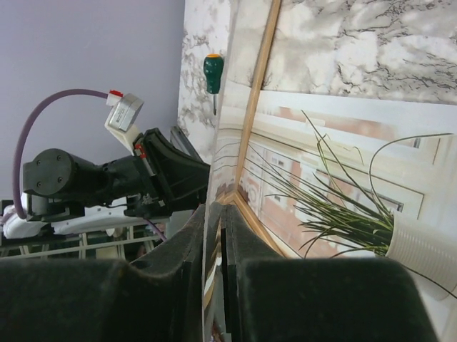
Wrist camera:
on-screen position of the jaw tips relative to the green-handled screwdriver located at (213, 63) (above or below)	Below
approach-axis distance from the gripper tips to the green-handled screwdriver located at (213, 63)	33.0 centimeters
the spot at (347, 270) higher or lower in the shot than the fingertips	Lower
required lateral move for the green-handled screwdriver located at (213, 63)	Left
